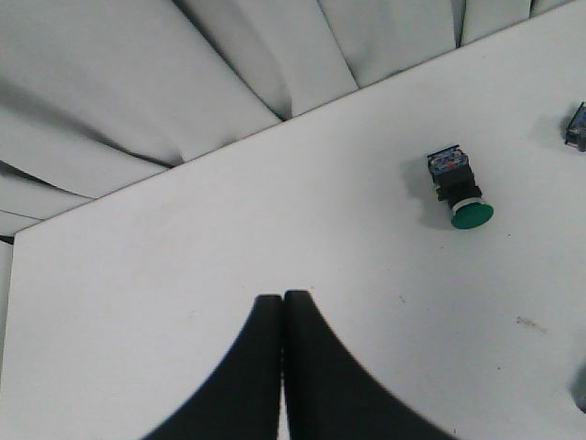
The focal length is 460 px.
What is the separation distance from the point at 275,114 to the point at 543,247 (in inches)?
12.80

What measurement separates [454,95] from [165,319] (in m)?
0.409

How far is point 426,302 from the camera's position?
0.442 m

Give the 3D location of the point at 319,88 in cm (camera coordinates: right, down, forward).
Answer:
(3.1, -15.2, 52.8)

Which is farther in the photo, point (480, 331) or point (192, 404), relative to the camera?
point (480, 331)

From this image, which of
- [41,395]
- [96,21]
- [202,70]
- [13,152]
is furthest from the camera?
[41,395]

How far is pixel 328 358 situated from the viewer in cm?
8.1

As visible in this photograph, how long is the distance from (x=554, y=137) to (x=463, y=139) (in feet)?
0.269

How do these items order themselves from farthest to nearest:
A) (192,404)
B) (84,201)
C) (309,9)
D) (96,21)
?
(84,201), (309,9), (96,21), (192,404)

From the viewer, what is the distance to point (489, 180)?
458 mm

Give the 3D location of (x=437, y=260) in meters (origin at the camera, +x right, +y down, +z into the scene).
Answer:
(0.139, 0.038, 0.450)

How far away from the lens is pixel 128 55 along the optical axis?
40.1 cm

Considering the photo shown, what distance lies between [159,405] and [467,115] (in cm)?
44.9

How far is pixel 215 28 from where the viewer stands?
0.417 metres

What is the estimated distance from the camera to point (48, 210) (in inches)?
24.96

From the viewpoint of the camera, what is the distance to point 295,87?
51.3 cm

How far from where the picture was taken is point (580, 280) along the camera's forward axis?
1.316 ft

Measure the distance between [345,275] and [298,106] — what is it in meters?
0.213

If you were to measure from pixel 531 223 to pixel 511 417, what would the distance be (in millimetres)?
168

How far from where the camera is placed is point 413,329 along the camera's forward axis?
438mm

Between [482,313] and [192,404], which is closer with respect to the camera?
[192,404]

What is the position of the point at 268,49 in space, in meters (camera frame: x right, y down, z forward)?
(-0.024, -0.164, 0.440)

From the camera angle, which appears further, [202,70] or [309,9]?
[202,70]
